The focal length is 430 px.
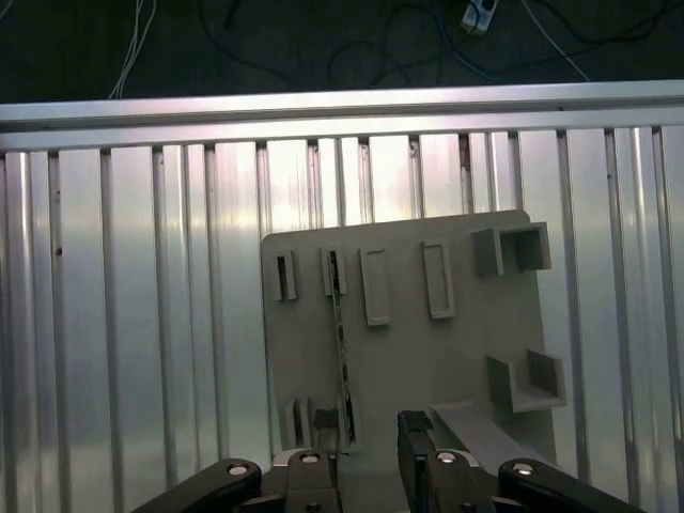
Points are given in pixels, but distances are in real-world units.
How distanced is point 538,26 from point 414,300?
1245 millimetres

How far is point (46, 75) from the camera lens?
115.2 centimetres

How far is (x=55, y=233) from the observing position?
12.76 inches

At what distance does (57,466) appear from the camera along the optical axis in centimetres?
31.4

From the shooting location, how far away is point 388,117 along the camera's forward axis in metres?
0.332

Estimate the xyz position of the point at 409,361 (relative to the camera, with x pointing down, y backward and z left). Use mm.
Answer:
(74, -318, -52)

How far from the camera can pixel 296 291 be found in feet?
1.004

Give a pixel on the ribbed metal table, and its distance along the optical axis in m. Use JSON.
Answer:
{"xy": [129, 322], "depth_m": 0.320}

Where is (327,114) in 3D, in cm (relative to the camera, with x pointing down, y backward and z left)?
(-11.7, -33.4, 1.0)

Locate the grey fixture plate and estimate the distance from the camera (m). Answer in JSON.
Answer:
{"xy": [406, 354], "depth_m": 0.318}

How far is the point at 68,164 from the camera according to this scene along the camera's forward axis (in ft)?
1.057

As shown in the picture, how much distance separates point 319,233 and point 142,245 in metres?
0.135

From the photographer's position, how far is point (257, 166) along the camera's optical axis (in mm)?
329

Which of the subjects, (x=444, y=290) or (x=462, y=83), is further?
(x=462, y=83)

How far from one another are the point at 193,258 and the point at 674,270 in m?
0.380

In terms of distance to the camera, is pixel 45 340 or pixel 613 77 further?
pixel 613 77

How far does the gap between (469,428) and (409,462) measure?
6.48 inches

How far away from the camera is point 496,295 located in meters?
0.322

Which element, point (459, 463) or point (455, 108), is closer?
point (459, 463)
